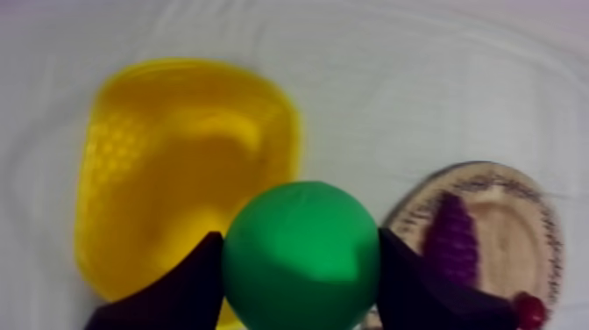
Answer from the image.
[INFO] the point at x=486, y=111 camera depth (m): 0.403
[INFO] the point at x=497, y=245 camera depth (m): 0.385
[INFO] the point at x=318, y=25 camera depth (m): 0.401
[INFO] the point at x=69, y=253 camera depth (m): 0.365
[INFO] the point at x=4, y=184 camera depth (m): 0.364
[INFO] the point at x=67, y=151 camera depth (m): 0.373
